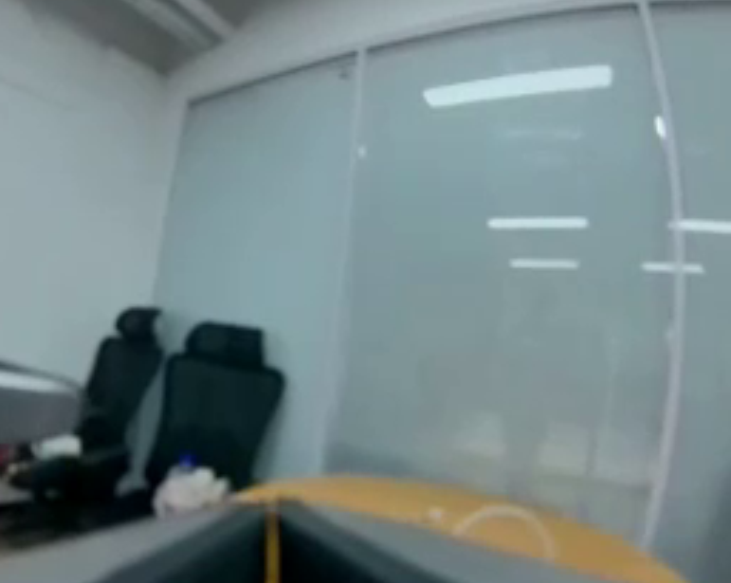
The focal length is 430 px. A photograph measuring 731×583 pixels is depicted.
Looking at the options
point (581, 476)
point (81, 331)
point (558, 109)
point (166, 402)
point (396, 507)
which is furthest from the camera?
point (81, 331)

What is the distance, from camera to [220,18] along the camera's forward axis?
80.17 inches

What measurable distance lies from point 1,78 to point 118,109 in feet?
2.176

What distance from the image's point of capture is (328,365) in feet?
5.150

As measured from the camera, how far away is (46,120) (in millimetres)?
1632

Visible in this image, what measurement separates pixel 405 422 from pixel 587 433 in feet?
1.861

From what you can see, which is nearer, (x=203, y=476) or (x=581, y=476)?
(x=581, y=476)

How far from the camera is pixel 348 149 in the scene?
169.3 centimetres

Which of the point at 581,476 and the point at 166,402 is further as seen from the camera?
the point at 166,402

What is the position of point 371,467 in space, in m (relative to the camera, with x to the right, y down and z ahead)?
(0.034, 0.617, 1.457)

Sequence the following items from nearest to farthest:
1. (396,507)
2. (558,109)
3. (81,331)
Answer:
(396,507)
(558,109)
(81,331)

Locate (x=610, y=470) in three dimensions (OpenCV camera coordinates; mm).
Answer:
(720, 503, 1153)

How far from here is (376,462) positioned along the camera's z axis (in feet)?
4.769

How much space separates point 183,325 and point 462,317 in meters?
1.303

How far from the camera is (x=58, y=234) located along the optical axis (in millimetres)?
1720

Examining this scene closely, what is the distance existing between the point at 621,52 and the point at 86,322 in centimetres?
254.9

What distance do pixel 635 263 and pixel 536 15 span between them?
0.941 metres

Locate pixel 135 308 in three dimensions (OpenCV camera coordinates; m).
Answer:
(-1.134, 0.086, 1.913)

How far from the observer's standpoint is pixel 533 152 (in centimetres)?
138.7

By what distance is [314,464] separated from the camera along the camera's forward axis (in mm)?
1521

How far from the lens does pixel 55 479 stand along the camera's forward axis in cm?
132.1

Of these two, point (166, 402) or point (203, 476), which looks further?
point (166, 402)

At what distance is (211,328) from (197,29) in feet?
5.592
